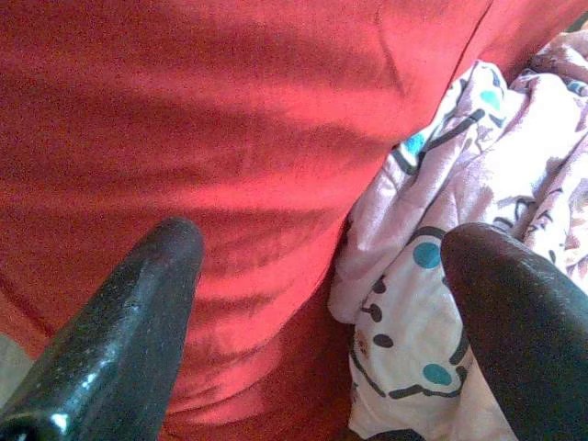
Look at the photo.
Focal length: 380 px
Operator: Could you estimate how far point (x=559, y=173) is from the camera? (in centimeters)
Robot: 39.0 cm
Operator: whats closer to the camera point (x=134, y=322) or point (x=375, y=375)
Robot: point (x=134, y=322)
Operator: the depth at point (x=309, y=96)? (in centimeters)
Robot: 13.9 cm
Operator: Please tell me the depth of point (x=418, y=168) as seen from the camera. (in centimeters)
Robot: 38.5 cm
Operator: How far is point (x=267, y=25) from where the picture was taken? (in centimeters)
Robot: 11.0 cm
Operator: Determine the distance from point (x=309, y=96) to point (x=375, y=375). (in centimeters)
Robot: 39.0 cm
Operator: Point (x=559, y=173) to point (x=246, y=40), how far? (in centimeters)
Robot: 40.7 cm
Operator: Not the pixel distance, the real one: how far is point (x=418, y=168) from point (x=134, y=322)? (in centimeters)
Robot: 36.5 cm
